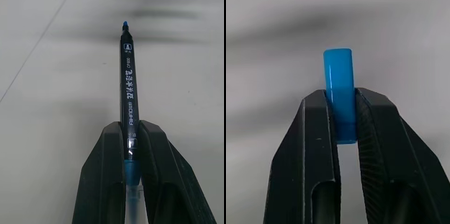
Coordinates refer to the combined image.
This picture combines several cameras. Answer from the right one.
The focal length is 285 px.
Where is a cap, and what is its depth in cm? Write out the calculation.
Pixel: (338, 81)
Endpoints: (337, 49), (345, 144)
Span in pixels = sqrt((345 - 337)^2 + (144 - 49)^2) = 95 px
Real span: about 3.2 cm
Distance from the camera = focal length * real span / span in pixels = 285 * 3.2 / 95 = 9.6 cm
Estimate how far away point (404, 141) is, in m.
0.067
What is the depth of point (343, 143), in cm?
9.2
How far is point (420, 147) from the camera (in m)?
0.067
